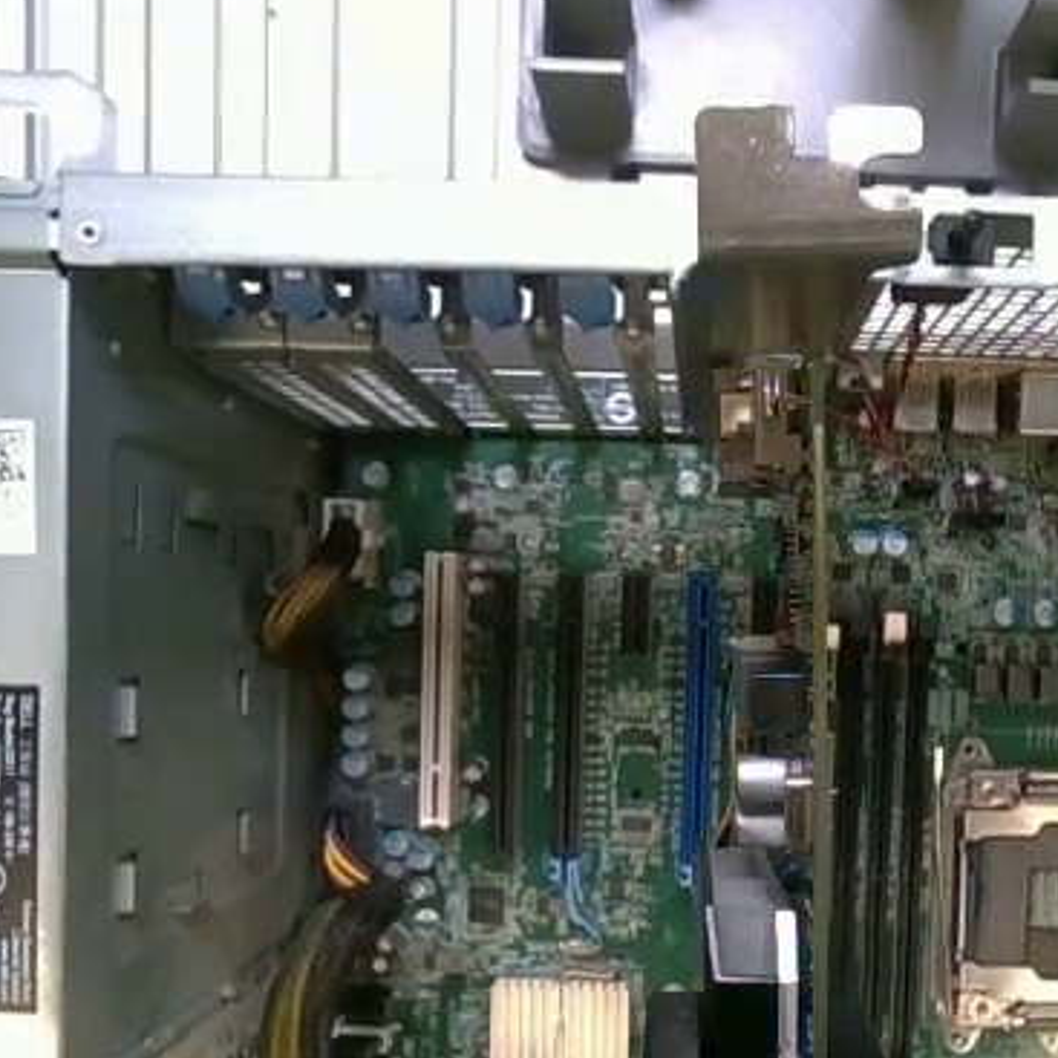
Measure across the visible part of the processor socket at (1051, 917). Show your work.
Physical size ≈ 8.3 cm
Opposite edges: (1048, 1027), (1057, 771)
Size in the image = sqrt((1057 - 1048)^2 + (1027 - 771)^2) = 256 px
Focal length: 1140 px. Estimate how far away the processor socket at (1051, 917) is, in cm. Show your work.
Distance from the camera = focal length * physical size / size in the image = 1140 * 8.3 / 256 = 37.0 cm
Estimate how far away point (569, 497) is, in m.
0.361
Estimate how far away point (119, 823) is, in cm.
24.4
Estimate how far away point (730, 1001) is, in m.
0.135
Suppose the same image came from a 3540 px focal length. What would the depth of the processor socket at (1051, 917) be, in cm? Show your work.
Distance from the camera = focal length * physical size / size in the image = 3540 * 8.3 / 256 = 114.8 cm
